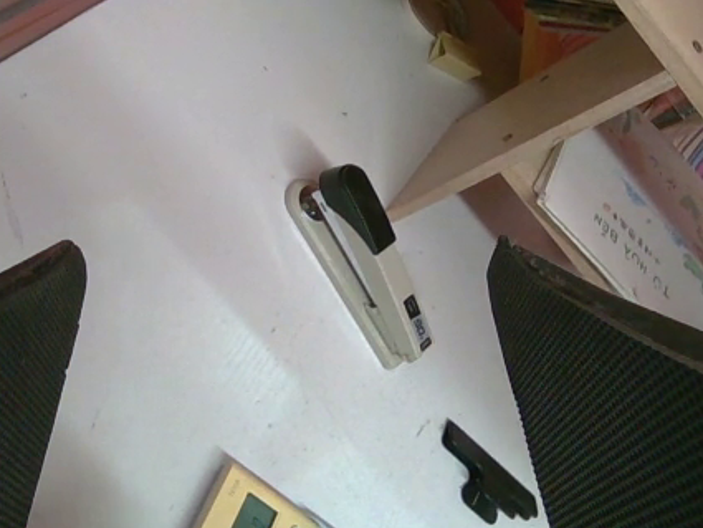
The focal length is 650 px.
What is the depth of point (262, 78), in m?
0.510
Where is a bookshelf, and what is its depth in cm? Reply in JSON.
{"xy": [687, 37], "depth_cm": 35.7}
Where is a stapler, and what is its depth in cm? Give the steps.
Position in the image: (338, 212)
Opposite edges: (319, 178), (418, 358)
Size in pixels = √((418 - 319)² + (358 - 178)²) = 205 px
True size ≈ 14.2 cm
Distance from the camera = focal length × true size / size in pixels = 650 × 14.2 / 205 = 45.0 cm
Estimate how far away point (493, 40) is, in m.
0.721
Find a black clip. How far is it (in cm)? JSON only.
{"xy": [493, 489], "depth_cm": 47.6}
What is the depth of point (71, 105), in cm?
41.2
